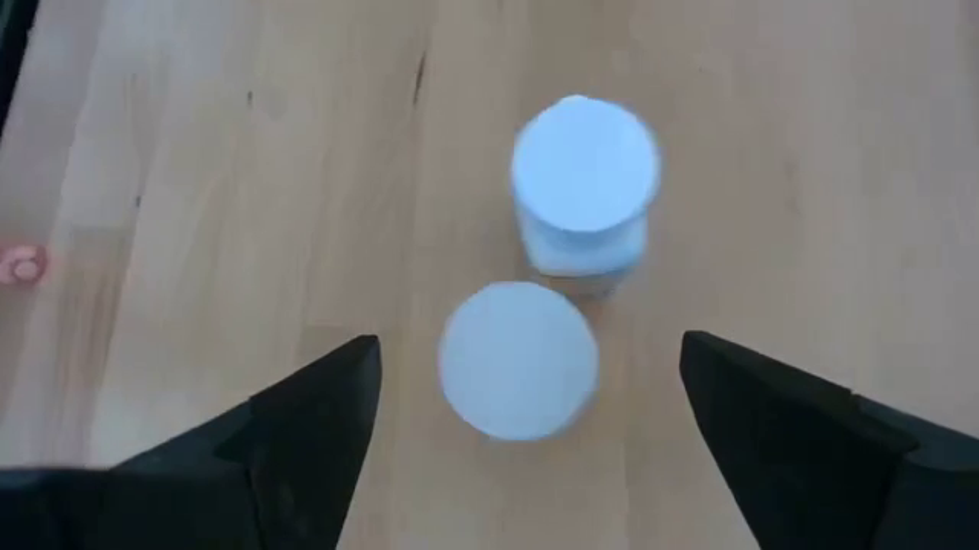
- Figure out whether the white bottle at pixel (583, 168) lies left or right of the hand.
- My answer: right.
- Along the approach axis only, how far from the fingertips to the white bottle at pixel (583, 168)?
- About 39mm along the axis.
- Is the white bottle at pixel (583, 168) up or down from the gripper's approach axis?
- It's up in the gripper's frame.
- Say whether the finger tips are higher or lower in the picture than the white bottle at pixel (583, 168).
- The finger tips are lower in the picture.
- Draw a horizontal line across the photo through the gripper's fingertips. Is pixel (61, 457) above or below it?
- In the photo, pixel (61, 457) is below the gripper's fingertips.
